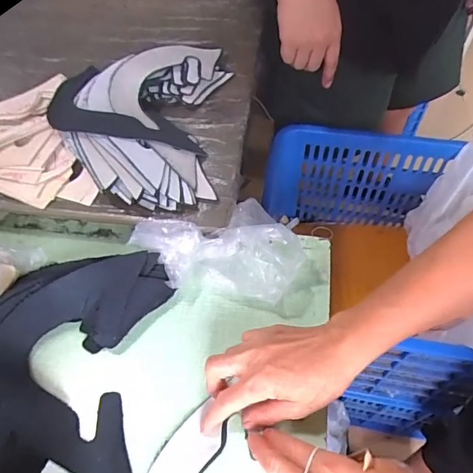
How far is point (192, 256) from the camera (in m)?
0.415
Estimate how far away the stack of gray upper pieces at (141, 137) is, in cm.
51.9
